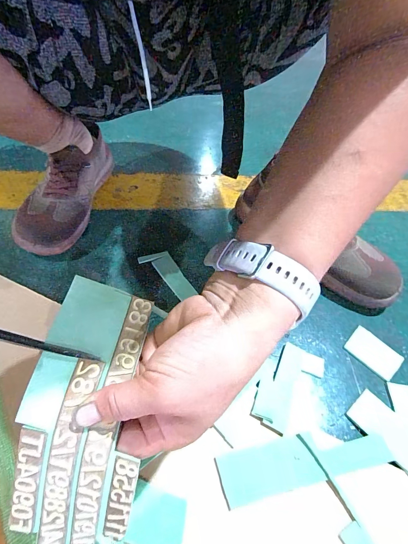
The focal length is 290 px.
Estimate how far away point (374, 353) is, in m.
0.333
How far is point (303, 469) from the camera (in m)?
0.251
